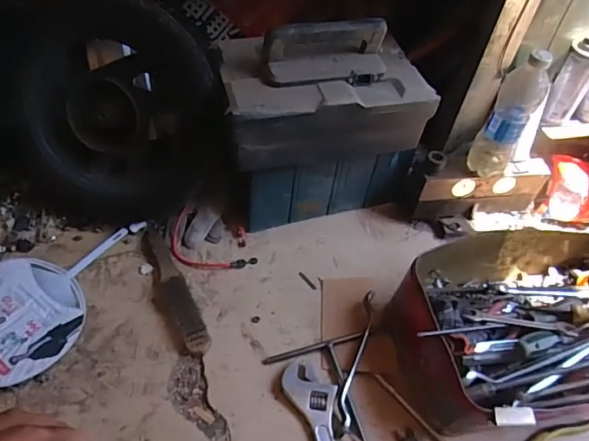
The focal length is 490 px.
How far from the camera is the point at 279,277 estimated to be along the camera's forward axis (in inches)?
33.34

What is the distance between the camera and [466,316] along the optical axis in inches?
26.94

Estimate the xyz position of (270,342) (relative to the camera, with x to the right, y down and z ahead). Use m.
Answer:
(-0.037, 0.190, 0.761)

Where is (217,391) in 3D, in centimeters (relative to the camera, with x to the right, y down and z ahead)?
(-11.1, 24.8, 70.7)

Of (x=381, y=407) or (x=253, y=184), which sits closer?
(x=381, y=407)

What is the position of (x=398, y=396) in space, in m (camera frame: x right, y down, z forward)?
(0.151, 0.256, 0.713)

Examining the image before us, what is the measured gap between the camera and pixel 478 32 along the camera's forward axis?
78.9 centimetres

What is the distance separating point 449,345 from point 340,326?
0.612 ft

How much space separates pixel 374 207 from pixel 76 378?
0.601 metres

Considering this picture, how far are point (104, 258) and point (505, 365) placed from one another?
0.648 meters

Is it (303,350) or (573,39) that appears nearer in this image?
(303,350)

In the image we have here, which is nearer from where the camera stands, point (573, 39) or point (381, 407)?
point (381, 407)

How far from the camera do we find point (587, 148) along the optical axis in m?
0.941

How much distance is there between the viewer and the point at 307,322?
0.787 meters

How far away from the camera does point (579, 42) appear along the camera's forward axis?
822 millimetres

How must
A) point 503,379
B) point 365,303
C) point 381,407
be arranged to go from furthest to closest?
point 365,303, point 381,407, point 503,379

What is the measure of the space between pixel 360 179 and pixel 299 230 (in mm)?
148

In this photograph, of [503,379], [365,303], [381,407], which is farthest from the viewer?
[365,303]

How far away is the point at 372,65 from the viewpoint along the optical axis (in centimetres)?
75.7

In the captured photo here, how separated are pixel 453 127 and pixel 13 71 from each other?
2.741ft

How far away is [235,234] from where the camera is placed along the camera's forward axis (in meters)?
0.896

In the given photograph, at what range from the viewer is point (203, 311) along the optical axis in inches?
30.96

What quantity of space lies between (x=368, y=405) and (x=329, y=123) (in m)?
0.420
